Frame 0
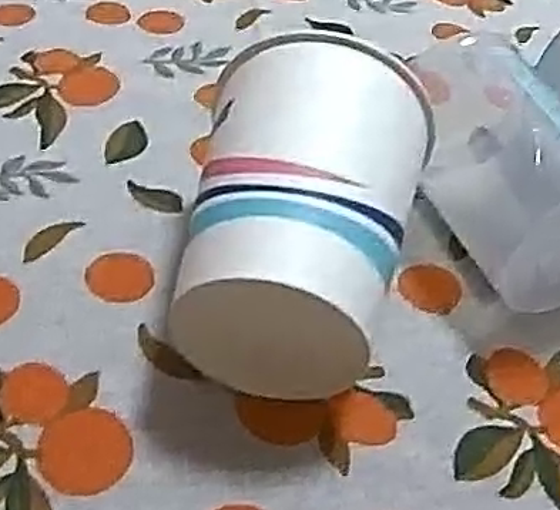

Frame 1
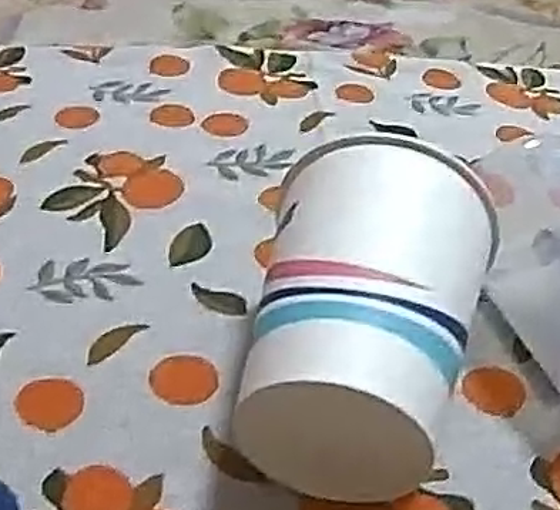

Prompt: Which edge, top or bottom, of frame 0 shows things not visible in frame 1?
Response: bottom

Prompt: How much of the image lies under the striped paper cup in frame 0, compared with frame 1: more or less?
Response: more

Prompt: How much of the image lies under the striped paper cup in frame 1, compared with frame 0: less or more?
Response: less

